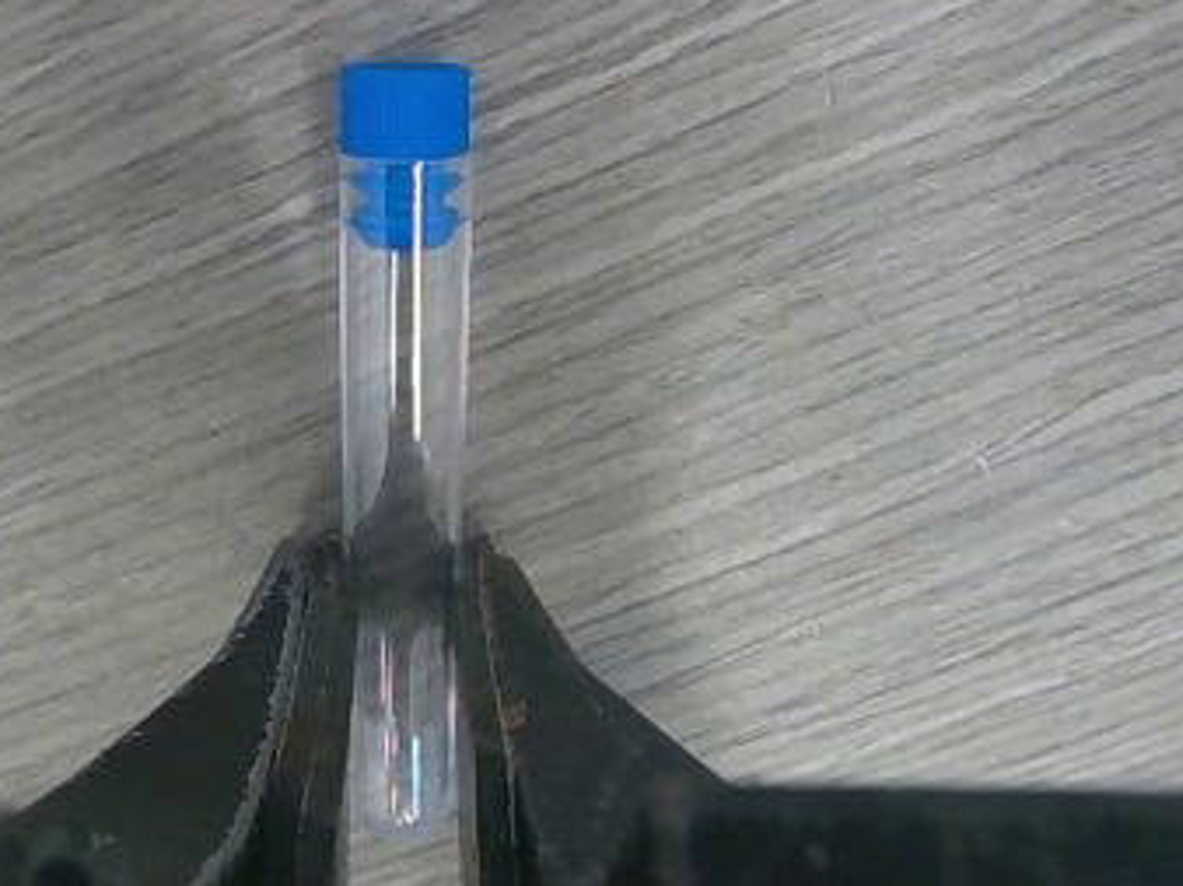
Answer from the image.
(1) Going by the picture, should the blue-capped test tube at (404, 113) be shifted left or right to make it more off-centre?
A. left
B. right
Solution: A
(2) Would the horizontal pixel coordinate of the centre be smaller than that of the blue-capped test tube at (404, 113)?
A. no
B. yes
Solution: A
